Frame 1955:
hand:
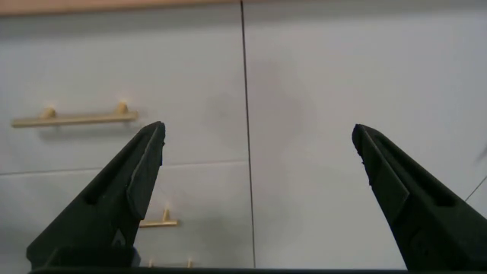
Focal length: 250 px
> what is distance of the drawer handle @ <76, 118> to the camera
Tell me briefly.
Roughly 29.1 cm.
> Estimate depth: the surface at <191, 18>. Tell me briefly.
Approximately 24.8 cm.
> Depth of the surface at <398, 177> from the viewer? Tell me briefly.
9.0 cm.
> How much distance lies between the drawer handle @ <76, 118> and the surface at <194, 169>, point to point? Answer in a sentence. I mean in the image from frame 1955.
It comes to 18.2 cm.
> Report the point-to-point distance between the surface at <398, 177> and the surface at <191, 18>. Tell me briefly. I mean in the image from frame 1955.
Around 23.2 cm, point to point.
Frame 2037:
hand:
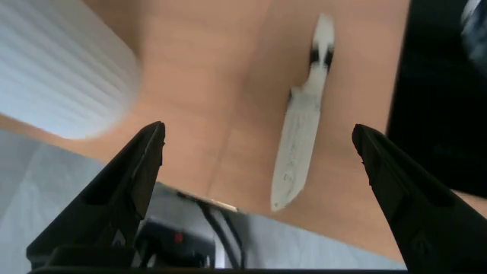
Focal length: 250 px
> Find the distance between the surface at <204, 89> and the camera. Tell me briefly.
About 36.7 cm.
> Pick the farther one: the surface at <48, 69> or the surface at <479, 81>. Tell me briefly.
The surface at <479, 81>, by depth.
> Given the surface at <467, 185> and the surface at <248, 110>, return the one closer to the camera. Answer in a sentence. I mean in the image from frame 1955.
The surface at <248, 110> is closest.
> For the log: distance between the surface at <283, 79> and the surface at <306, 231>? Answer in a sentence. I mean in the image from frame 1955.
It comes to 43.2 cm.
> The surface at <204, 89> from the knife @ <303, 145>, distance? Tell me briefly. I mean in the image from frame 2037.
Roughly 16.3 cm in a straight line.
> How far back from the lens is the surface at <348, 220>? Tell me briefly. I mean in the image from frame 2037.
Close to 30.5 cm.
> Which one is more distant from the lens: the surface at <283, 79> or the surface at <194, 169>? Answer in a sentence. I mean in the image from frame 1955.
The surface at <194, 169> is further away.
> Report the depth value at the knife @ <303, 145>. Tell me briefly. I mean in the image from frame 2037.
Somewhere near 32.0 cm.
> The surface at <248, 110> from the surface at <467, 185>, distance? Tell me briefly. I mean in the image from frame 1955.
About 50.1 cm.
